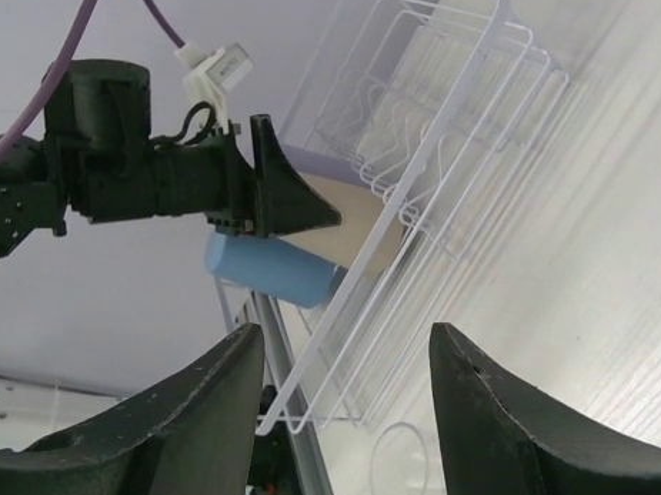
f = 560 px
Comparing how far the surface at (617, 421) and the surface at (413, 291) are from the camera, the nearer is the surface at (617, 421).
Out of the surface at (256, 465) and the surface at (170, 334), closest to the camera is the surface at (256, 465).
The image puts the surface at (437, 278) at a depth of 20 inches.
The direct distance between the surface at (437, 278) and the surface at (617, 421) works out to 9 inches.
distance from the surface at (256, 465) to the surface at (404, 213) is roughly 13 inches
The surface at (404, 213) has a depth from the camera of 21 inches.
The estimated distance from the surface at (413, 291) to the surface at (170, 334) is 20 inches.
The surface at (343, 288) is at a depth of 17 inches.
